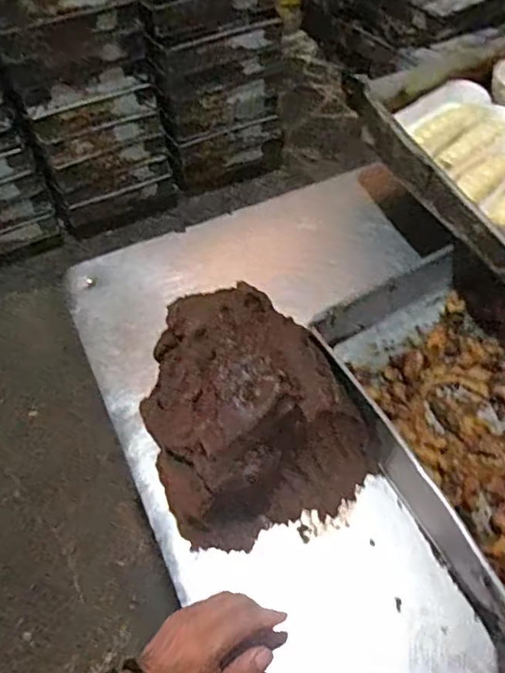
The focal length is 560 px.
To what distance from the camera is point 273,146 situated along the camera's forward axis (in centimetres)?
196.1

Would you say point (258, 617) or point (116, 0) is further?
point (116, 0)

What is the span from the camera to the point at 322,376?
554 millimetres

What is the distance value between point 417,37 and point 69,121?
1085 mm

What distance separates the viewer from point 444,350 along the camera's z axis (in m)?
0.632

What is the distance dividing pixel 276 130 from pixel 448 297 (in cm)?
139.6

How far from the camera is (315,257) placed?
0.749 meters

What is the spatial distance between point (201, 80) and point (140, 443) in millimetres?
1375

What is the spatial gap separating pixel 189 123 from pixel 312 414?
1.426 metres

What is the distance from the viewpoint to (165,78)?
1648 millimetres

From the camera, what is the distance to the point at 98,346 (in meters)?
0.672

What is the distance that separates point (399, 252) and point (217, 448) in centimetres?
39.7

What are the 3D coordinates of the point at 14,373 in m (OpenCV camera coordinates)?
(-0.862, 0.144, 2.050)

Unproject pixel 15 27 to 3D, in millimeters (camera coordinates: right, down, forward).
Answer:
(-536, -685, 1401)

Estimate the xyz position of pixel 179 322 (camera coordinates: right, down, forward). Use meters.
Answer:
(-0.074, -0.011, 0.587)

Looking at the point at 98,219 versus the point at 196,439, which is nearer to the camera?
the point at 196,439

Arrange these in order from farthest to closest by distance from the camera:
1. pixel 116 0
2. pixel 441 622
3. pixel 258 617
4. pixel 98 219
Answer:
pixel 98 219 → pixel 116 0 → pixel 441 622 → pixel 258 617

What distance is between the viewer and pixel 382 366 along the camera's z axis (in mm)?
636

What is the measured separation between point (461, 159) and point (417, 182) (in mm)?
79

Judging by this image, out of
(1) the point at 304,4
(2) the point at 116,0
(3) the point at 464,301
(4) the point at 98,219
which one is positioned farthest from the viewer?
(1) the point at 304,4

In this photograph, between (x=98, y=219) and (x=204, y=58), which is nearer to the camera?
(x=204, y=58)

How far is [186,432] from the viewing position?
0.499 meters

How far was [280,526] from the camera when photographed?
53.4 centimetres
